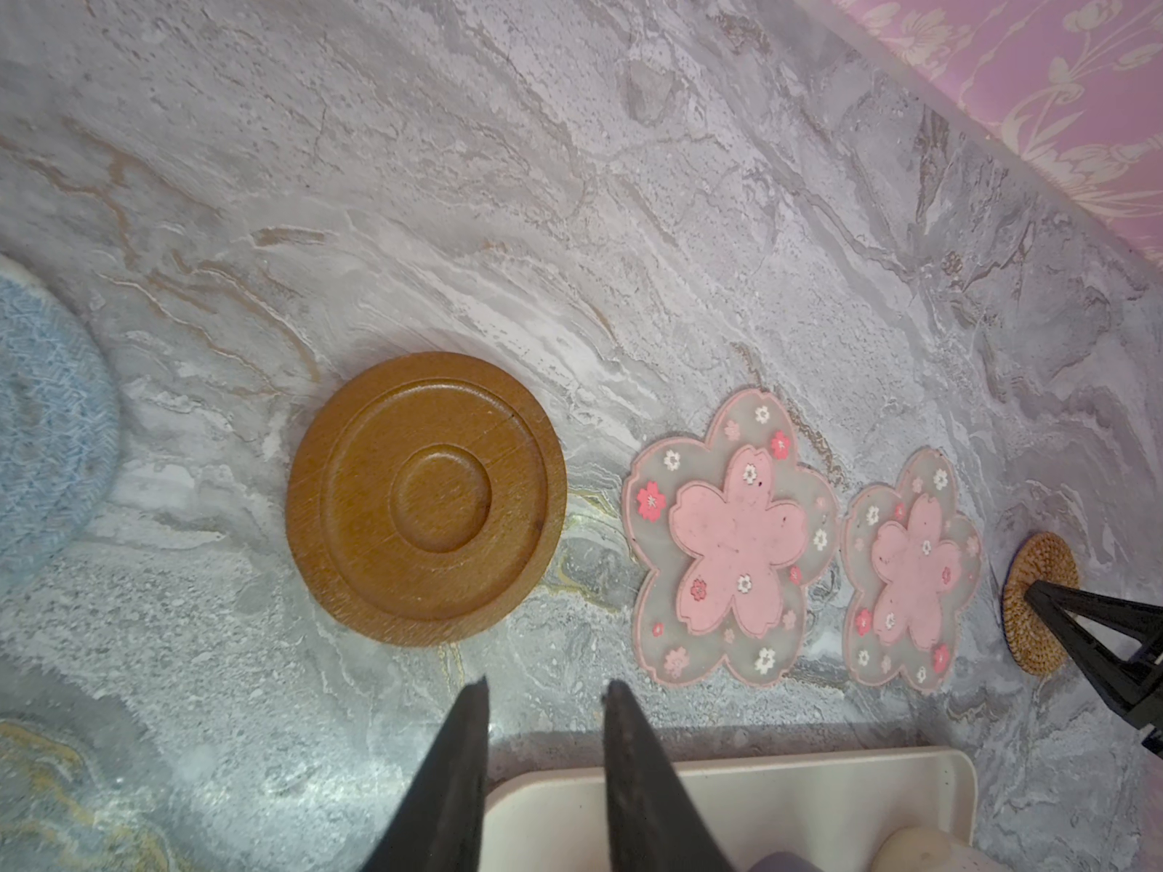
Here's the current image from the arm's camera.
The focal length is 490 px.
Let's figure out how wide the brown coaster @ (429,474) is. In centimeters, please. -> 10.8
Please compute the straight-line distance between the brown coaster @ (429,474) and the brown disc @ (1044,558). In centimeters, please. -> 49.6
